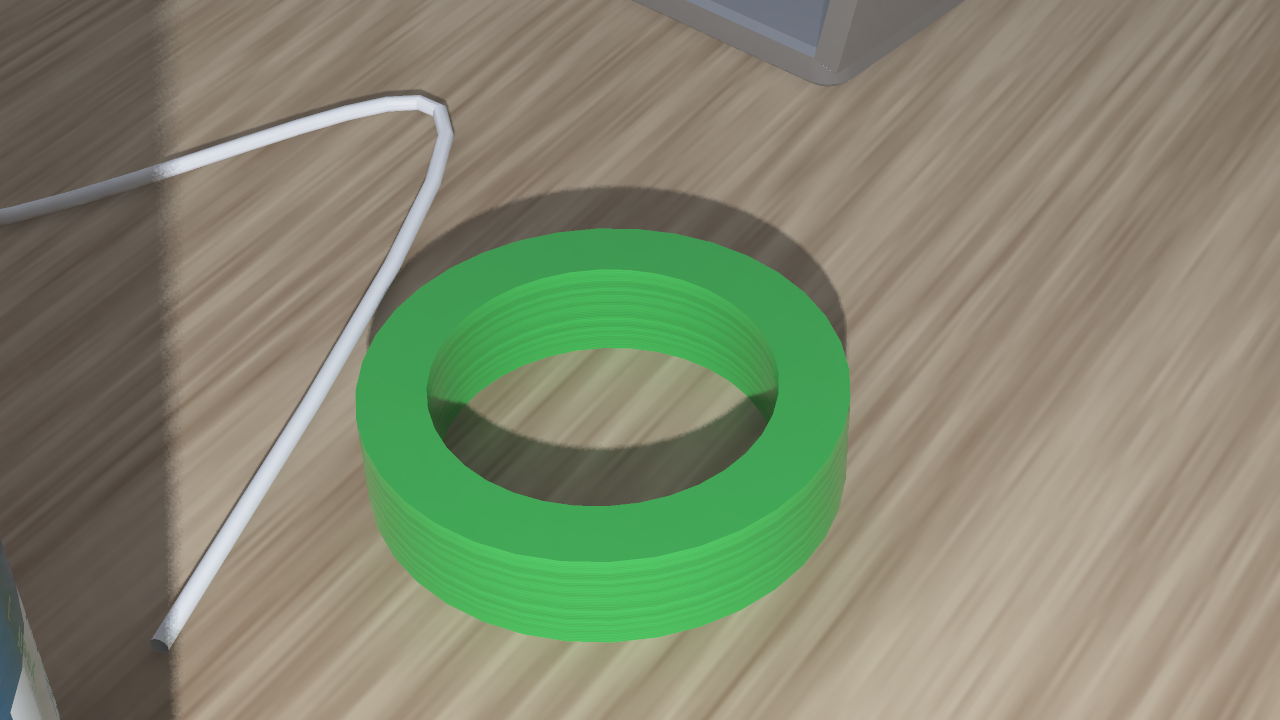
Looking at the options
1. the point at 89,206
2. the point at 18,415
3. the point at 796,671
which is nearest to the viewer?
the point at 796,671

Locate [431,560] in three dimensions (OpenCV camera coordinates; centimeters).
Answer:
(-4.3, 4.1, 41.8)

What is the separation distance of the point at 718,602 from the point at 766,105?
186mm

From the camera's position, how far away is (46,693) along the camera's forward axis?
0.275m

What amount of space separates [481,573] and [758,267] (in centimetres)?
10.4

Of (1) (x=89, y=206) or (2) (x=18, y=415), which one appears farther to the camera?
(1) (x=89, y=206)

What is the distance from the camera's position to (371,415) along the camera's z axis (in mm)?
432

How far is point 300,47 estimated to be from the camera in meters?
0.585

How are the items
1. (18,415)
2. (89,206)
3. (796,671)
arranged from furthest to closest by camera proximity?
(89,206) → (18,415) → (796,671)

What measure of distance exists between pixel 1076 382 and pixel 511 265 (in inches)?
5.24

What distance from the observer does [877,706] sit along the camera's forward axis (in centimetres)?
40.0

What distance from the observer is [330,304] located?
1.632 ft

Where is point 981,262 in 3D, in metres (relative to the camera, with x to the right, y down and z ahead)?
(0.085, -0.024, 0.503)

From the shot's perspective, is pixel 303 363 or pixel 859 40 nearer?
pixel 303 363

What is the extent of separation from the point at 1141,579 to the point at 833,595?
0.211ft

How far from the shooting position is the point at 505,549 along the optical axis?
0.402 metres

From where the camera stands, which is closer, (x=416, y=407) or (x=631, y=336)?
(x=416, y=407)

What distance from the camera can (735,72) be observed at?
22.41 inches

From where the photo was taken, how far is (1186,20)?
0.583 m

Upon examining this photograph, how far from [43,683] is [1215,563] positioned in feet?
0.828

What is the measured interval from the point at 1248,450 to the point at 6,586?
28.9cm

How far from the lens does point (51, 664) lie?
1.358 ft

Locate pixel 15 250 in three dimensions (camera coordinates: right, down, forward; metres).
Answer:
(-0.159, -0.028, 0.517)
